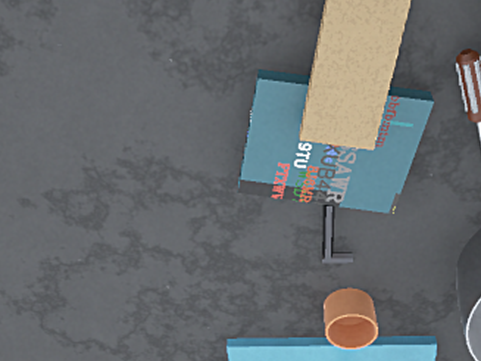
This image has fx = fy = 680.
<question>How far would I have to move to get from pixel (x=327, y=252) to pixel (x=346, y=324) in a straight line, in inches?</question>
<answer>~3.2 in</answer>
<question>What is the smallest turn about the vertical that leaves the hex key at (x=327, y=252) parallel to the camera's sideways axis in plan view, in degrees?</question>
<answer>~87 degrees</answer>
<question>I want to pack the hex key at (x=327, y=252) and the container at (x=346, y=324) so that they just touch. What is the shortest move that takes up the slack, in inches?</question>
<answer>~1.2 in</answer>
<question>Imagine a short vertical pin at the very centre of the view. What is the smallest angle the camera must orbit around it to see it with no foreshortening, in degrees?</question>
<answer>~54 degrees</answer>
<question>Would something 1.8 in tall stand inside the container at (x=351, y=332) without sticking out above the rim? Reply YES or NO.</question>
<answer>NO</answer>
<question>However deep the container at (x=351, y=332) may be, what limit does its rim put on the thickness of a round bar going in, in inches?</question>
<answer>~1.4 in</answer>
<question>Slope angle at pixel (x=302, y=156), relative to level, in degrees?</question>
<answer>~0 degrees</answer>
